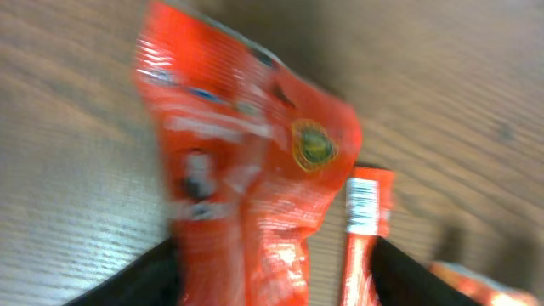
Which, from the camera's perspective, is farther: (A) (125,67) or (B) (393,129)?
(B) (393,129)

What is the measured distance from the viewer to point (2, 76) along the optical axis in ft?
0.410

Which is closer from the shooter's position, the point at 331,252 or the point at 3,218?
the point at 3,218

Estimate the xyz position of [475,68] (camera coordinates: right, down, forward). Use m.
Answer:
(0.151, -0.064, 0.205)

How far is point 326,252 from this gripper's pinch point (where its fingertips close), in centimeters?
8.9

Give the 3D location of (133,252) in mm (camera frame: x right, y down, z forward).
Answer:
(-72, 51, 141)

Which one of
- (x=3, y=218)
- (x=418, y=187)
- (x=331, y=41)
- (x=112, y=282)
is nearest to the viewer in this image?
(x=112, y=282)

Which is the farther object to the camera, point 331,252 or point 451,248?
point 451,248

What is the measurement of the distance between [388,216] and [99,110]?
0.183m

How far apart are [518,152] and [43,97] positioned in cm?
32.0

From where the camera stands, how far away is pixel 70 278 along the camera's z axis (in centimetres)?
13.3

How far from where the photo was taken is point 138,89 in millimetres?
141

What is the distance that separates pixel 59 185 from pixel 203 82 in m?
0.086

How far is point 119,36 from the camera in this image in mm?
138

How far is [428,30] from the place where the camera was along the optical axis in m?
0.192

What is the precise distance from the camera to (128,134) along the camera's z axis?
0.460 feet

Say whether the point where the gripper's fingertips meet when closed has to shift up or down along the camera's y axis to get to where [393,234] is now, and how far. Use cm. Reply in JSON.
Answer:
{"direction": "down", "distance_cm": 2.1}

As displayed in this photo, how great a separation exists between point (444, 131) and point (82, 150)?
0.226 meters

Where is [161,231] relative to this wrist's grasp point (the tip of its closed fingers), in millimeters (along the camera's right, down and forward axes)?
(-58, 8, 50)

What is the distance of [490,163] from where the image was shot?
8.29 inches

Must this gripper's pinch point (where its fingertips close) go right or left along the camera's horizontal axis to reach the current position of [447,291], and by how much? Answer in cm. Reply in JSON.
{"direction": "right", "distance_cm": 3.9}

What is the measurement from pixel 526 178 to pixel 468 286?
0.390 ft

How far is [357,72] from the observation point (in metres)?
0.176

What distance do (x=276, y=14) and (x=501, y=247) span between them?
24.4 centimetres

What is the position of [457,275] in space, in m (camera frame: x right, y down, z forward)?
(0.120, 0.080, 0.179)

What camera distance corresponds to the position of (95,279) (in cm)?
13.6

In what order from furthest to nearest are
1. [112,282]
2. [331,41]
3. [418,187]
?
1. [418,187]
2. [331,41]
3. [112,282]
